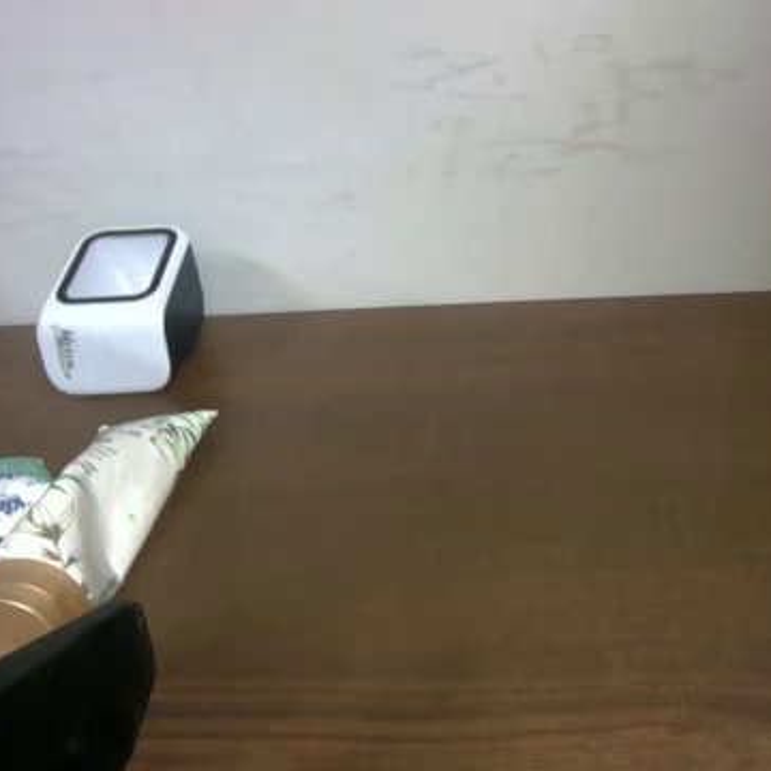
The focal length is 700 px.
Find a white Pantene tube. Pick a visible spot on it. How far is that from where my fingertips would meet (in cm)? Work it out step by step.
Where the fingertips would meet: pixel (484, 638), depth ≈ 9.5 cm
White Pantene tube: pixel (61, 560), depth ≈ 30.3 cm
Ahead = object depth − fingertip depth = 30.3 − 9.5 = 20.8 cm
Right of the fingertips ≈ -18.7 cm
Down from the fingertips ≈ 4.3 cm
Distance = √(ahead² + right² + down²) = √(20.8² + (-18.7)² + 4.3²) = 28.3 cm
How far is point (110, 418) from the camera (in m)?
0.478
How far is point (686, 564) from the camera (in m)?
0.341
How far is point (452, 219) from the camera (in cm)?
59.8
